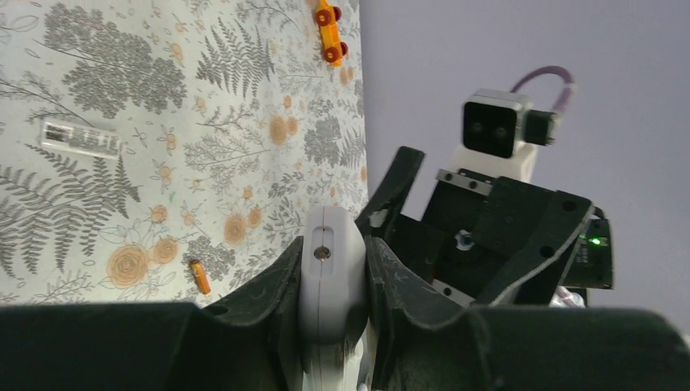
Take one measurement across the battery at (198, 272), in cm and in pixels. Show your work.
Real size ≈ 4.3 cm
Opposite edges: (194, 260), (206, 294)
Size in the image = sqrt((206 - 194)^2 + (294 - 260)^2) = 36 px
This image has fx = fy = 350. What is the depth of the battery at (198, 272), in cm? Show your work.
Distance from the camera = focal length * real size / size in the image = 350 * 4.3 / 36 = 41.8 cm
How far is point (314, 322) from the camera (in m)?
0.096
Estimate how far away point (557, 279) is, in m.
0.207
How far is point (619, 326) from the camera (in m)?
0.034
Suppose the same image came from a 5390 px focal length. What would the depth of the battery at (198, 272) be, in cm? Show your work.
Distance from the camera = focal length * real size / size in the image = 5390 * 4.3 / 36 = 643.8 cm
